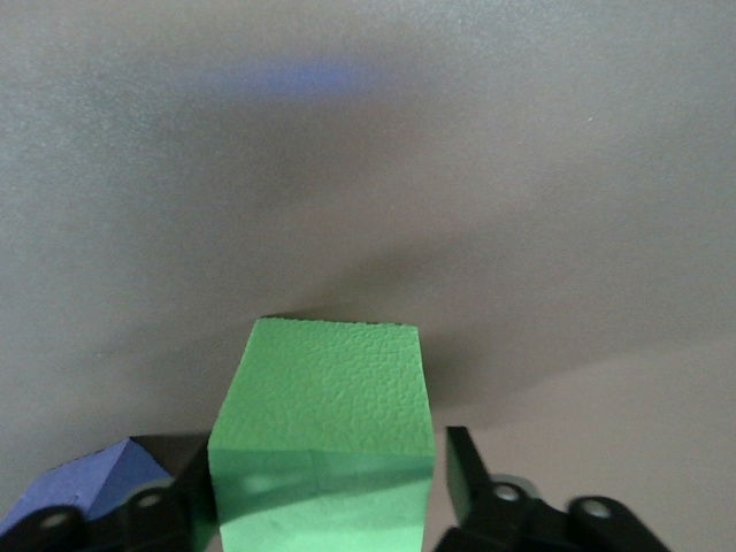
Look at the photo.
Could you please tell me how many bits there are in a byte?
Eight bits
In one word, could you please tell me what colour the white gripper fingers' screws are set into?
Black
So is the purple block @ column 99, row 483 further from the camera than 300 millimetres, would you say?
no
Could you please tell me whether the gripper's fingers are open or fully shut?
Open
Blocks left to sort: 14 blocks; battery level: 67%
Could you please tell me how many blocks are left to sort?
14 blocks
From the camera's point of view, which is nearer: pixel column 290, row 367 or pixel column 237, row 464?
pixel column 237, row 464
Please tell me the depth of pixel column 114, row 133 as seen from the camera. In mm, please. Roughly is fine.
133 millimetres
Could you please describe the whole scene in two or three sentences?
A green block with a textured top sits between two black gripper fingers at the bottom of the view. A bluish-purple block is partly visible at the lower left, behind one of the fingers. The rest of the view is a plain greyish surface with soft shadows and a faint blue glow near the top.
